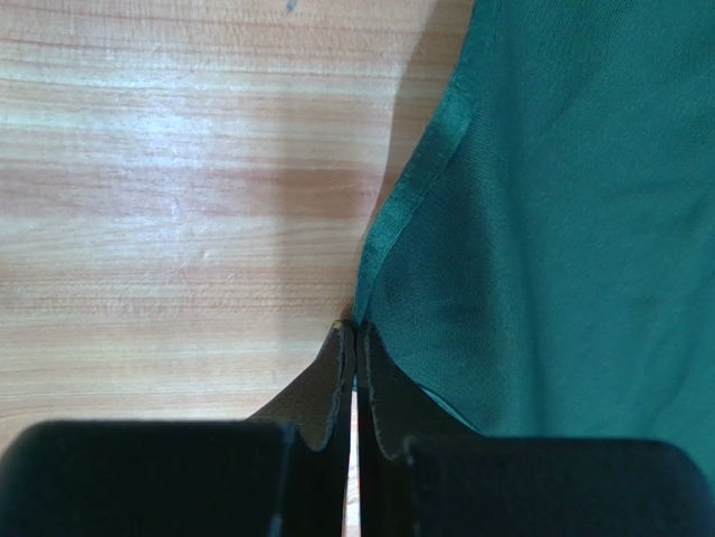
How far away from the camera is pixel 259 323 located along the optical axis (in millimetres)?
148

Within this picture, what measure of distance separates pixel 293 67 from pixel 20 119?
2.66 inches

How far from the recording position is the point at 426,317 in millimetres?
151

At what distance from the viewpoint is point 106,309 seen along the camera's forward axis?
0.458 ft

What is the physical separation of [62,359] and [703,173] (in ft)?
0.67

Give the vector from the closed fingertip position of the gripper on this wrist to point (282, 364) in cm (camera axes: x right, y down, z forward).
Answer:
(-2.4, 1.1, 0.6)

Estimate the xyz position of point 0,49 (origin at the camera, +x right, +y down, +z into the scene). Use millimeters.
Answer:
(-82, -50, 111)

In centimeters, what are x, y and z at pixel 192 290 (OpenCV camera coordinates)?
(-4.8, 0.6, 14.1)

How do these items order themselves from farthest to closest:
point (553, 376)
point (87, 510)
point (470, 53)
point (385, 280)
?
1. point (553, 376)
2. point (385, 280)
3. point (470, 53)
4. point (87, 510)

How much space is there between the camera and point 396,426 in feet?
0.24

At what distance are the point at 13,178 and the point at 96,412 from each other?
7.6 cm

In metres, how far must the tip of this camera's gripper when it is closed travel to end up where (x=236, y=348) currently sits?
0.04

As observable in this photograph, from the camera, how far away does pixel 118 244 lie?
133mm

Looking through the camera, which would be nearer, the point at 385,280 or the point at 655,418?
the point at 385,280

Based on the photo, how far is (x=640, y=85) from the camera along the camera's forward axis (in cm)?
13.3

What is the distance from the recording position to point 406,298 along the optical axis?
148 mm

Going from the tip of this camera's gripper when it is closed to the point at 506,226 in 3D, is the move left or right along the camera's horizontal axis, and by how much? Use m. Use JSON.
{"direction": "right", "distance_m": 0.044}

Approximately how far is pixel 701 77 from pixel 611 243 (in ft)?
0.17

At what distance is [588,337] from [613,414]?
3.8 centimetres

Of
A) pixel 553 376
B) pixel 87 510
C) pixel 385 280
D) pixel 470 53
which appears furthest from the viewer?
pixel 553 376

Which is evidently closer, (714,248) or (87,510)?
(87,510)

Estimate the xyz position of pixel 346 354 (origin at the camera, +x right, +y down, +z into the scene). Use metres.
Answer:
(-0.002, 0.020, 0.114)

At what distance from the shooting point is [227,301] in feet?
0.47

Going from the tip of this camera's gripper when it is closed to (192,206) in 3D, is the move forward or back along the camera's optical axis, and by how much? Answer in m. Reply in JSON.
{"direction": "back", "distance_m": 0.018}

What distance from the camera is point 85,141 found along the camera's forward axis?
0.396ft

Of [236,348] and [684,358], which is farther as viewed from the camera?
[684,358]

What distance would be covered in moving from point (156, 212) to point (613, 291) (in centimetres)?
14.3
